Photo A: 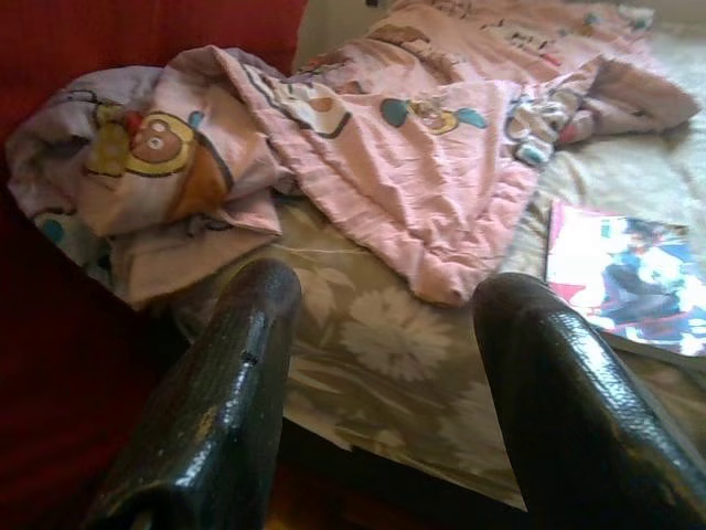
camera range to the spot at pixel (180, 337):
0.602 meters
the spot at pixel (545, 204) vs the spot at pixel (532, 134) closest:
The spot at pixel (545, 204)
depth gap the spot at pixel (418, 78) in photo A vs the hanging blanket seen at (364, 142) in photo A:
0.269 meters
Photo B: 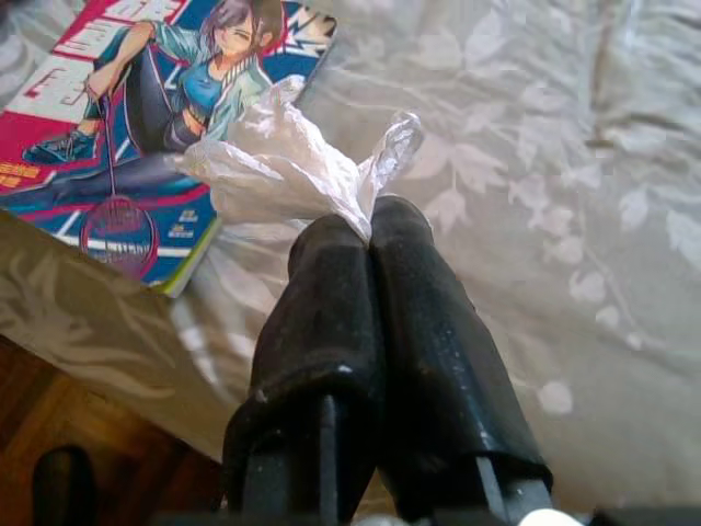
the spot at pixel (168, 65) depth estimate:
0.269 meters
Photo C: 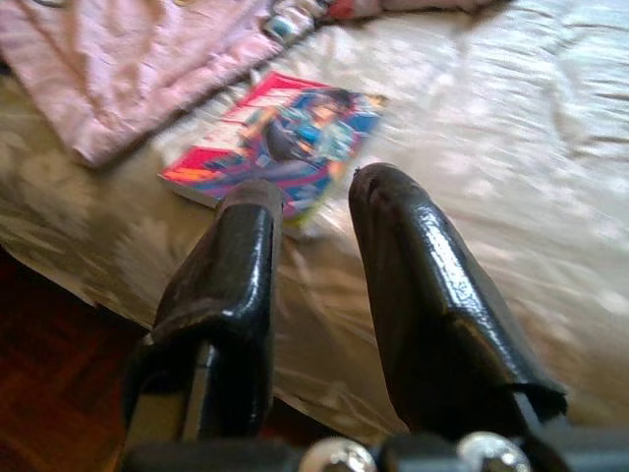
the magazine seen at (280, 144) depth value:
0.380 meters
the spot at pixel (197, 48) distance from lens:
0.473 meters
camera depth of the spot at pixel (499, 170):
0.379 meters
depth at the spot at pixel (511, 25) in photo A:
1.142 meters
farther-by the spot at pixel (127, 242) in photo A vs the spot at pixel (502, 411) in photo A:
0.355 meters
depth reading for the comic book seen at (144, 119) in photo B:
0.261 meters
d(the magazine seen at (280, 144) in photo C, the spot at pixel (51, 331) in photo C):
0.681 meters
